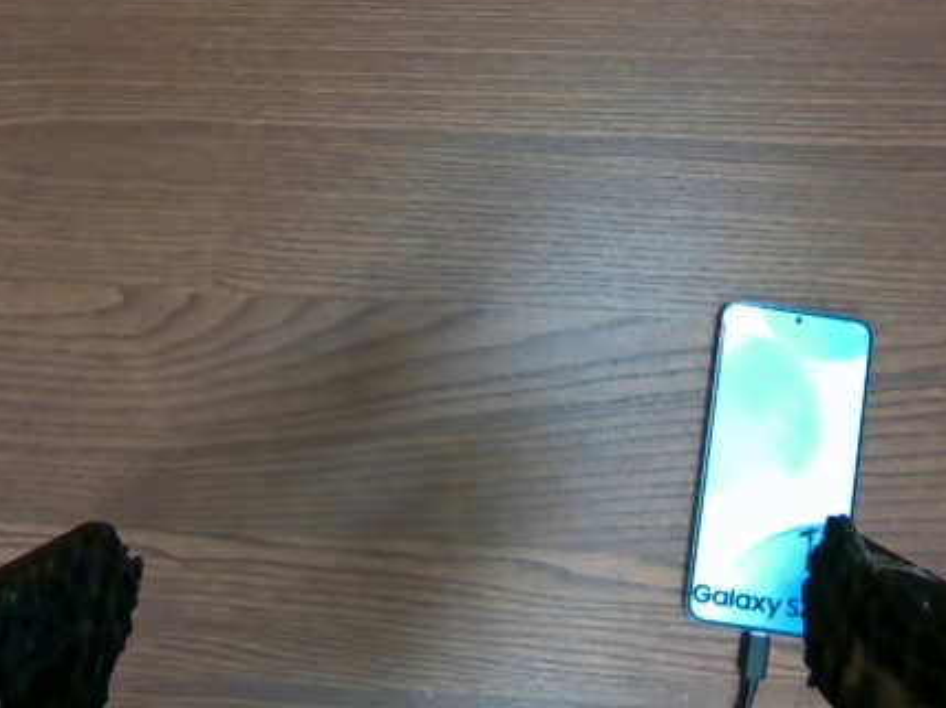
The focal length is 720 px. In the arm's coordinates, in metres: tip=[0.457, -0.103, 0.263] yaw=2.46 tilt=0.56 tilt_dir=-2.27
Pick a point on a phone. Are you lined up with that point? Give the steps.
Phone: pixel (792, 354)
Where the gripper would land: (469, 431)
Offset right in the picture ≈ 0.160 m
Offset up in the picture ≈ 0.040 m
Picture right, in the arm's axes = (cos(yaw), sin(yaw)) = (cos(2.46), sin(2.46)) = (-0.777, 0.630)
Picture up, in the arm's axes = (-sin(yaw), cos(yaw)) = (-0.630, -0.777)
Move = offset right × picture right + offset up × picture up = 0.160 × (-0.777, 0.630) + 0.040 × (-0.630, -0.777) = (-0.150, 0.070) m
New position = tip + move = (0.457, -0.103) + (-0.150, 0.070) = (0.307, -0.033) m
Distance to move = √((-0.150)² + 0.070²) = 0.166 m
Lined up (within 0.02 m)? 0.166 ≥ 0.02, so no
